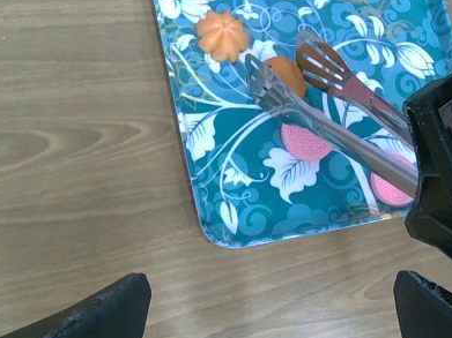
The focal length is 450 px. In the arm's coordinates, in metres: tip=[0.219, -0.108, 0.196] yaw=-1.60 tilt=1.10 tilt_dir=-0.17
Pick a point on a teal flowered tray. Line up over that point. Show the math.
Teal flowered tray: at (363, 19)
Going straight down, the gripper lands at: (205, 303)
Gap right in the picture ≈ 0.133 m
Gap up in the picture ≈ 0.250 m
Picture right, in the arm's axes = (cos(yaw), sin(yaw)) = (cos(-1.60), sin(-1.60)) = (-0.029, -1.000)
Picture up, in the arm's axes = (-sin(yaw), cos(yaw)) = (1.000, -0.029)
Move = gap right × picture right + gap up × picture up = 0.133 × (-0.029, -1.000) + 0.250 × (1.000, -0.029) = (0.246, -0.140) m
Goal = tip + move = (0.219, -0.108) + (0.246, -0.140) = (0.465, -0.248) m
Distance to move = √(0.246² + (-0.140)²) = 0.283 m
Lined up before moving (within 0.02 m)? 0.283 ≥ 0.02, so no
